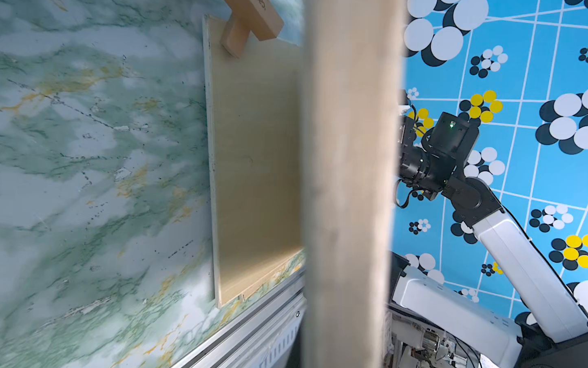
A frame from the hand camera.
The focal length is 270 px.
the spot at pixel [257, 161] depth (cm): 36.7
camera-to-spot at pixel [90, 249] distance (cm): 24.5
distance camera to the spot at pixel [130, 341] (cm): 28.5
the spot at pixel [555, 137] distance from viewpoint (cm): 54.7
closer to camera (the spot at pixel [448, 221] vs the spot at pixel [266, 254]): spot at pixel [266, 254]
the spot at pixel [151, 212] depth estimate (cm): 27.8
line length the spot at pixel [266, 254] to the spot at pixel [257, 161] (cm): 13.4
the spot at pixel [130, 341] → the spot at pixel [90, 249] length (cm): 9.8
